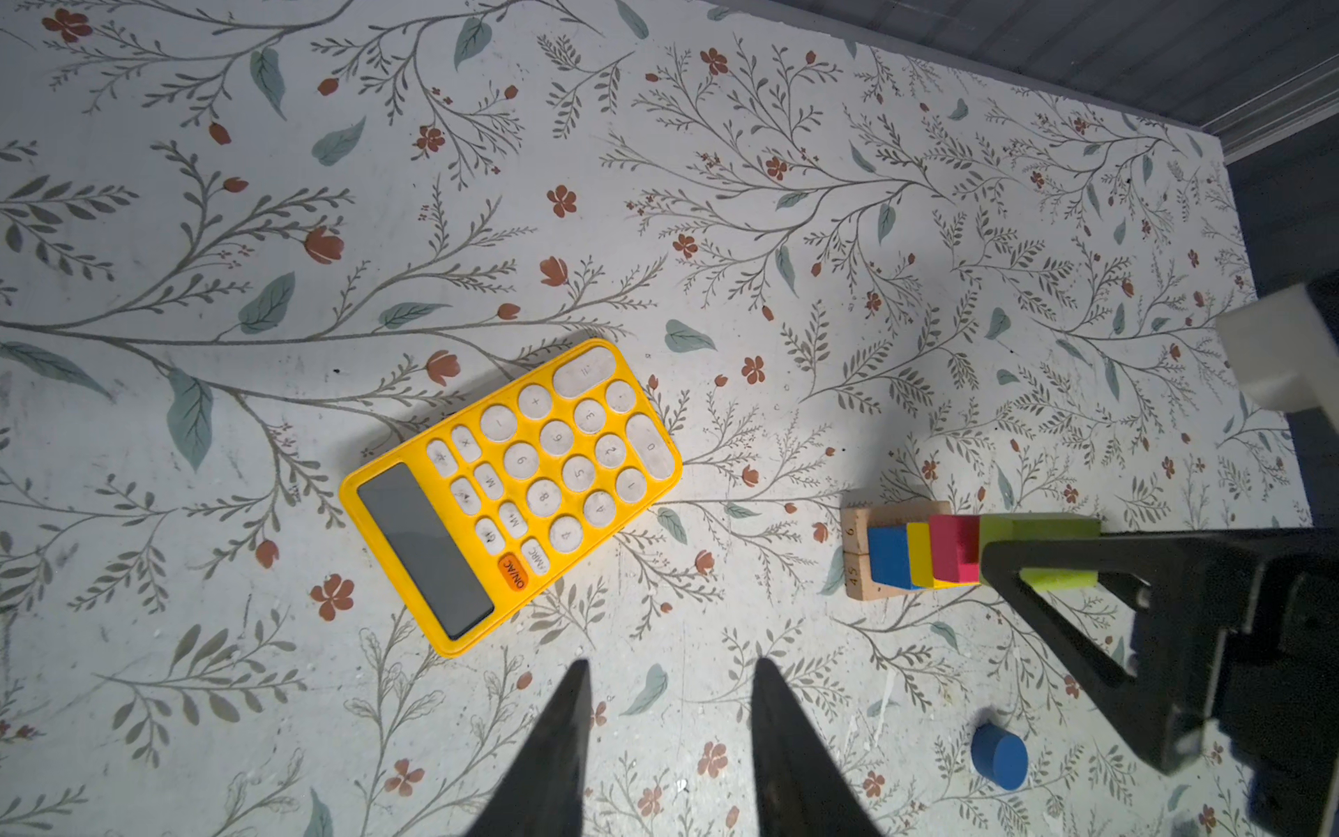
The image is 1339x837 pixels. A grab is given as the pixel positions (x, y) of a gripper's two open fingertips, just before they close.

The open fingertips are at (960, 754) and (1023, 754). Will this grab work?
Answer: Yes

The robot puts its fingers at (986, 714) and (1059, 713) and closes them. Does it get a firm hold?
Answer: No

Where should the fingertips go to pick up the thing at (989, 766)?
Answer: [[982, 799], [1001, 708]]

